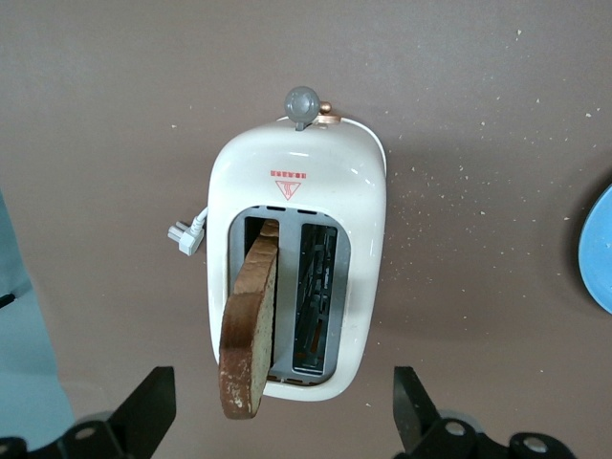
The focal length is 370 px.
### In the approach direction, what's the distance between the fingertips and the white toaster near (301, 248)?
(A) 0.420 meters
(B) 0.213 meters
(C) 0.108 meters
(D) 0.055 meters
C

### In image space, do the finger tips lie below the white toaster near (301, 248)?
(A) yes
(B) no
A

